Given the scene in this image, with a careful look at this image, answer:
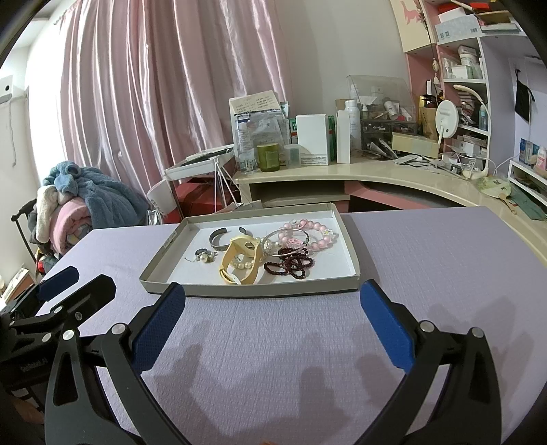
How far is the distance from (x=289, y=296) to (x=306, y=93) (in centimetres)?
98.0

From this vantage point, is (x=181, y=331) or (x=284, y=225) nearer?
(x=181, y=331)

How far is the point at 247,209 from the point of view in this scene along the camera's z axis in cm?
70.0

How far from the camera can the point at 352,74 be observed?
2.663ft

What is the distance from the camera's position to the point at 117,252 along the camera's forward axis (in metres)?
0.380

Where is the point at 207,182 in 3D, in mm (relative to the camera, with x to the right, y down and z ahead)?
(-285, -175, 882)

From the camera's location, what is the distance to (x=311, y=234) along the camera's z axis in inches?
13.61

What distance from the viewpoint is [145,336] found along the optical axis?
64 millimetres

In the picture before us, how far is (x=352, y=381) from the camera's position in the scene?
13.7cm

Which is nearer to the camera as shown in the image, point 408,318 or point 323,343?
point 408,318

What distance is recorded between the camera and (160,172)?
1.009 m

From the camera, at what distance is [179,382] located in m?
0.149

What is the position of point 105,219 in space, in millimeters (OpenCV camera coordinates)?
(-827, -14, 804)

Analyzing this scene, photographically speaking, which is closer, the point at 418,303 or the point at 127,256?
the point at 418,303

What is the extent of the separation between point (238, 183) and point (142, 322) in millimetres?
649

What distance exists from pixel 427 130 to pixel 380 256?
0.895 m

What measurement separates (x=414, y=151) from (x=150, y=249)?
3.171 ft

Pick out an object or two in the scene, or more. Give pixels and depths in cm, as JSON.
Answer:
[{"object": "shallow tray", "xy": [352, 253], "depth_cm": 25.9}]
